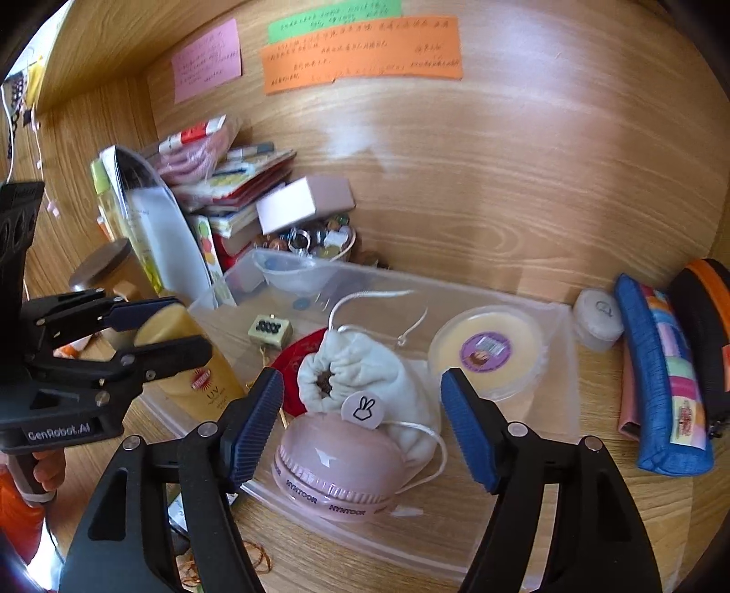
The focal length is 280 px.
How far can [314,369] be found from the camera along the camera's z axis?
0.18 m

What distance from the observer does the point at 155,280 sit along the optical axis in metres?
0.34

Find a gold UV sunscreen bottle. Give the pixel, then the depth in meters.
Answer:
[211,394], 0.156 meters

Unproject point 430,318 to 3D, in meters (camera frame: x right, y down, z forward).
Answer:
(0.049, 0.010, 0.194)

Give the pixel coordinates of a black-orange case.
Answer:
(704, 329)

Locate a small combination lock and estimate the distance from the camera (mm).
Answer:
[269, 331], 237 mm

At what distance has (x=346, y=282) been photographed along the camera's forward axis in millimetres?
215

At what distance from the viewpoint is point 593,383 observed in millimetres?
180

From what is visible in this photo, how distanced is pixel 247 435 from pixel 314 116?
0.947ft

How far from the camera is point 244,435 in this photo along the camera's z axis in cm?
7.3

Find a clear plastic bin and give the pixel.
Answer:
[561,315]

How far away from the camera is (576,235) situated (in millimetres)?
208

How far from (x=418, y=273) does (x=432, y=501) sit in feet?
0.77

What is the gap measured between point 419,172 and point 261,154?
0.17 metres

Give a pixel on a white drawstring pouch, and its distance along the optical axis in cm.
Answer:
[365,365], 16.1 cm

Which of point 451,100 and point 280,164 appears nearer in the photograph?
point 451,100

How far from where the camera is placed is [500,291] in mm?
282

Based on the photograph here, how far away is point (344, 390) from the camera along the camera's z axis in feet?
0.52

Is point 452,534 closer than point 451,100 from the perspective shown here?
Yes

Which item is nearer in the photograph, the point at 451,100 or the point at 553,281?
the point at 451,100

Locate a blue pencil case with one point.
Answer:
[660, 379]

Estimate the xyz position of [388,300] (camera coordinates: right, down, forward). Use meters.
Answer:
(0.019, -0.002, 0.191)

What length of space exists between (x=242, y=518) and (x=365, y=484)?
0.11 meters
